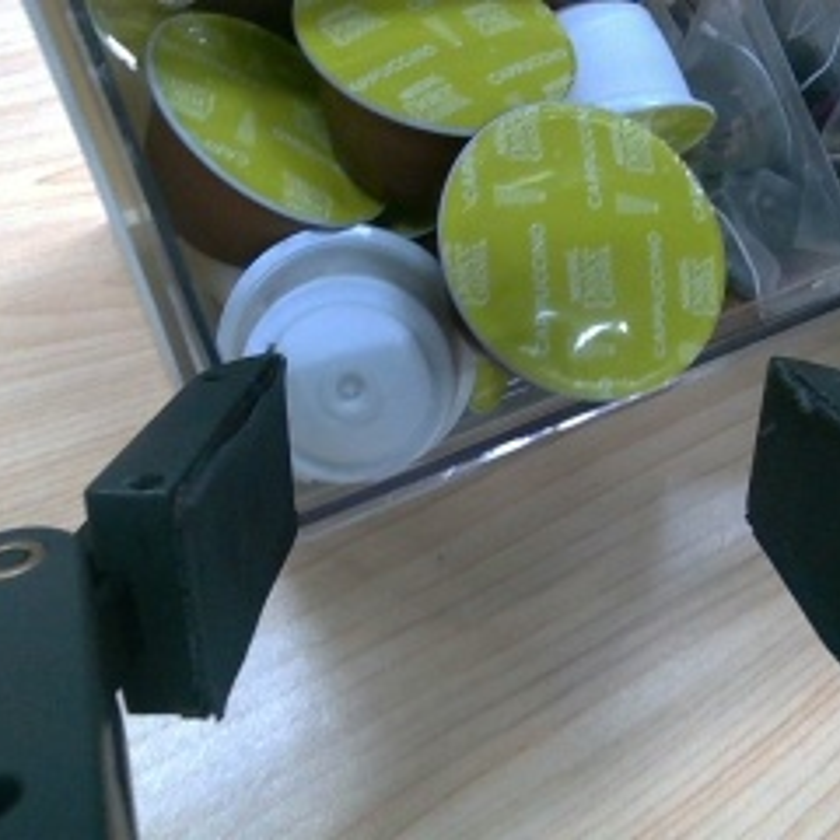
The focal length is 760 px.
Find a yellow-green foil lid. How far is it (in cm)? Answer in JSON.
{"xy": [582, 236], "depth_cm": 12.7}
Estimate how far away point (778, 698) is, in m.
0.180
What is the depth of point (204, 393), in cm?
9.0
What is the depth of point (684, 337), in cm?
13.1
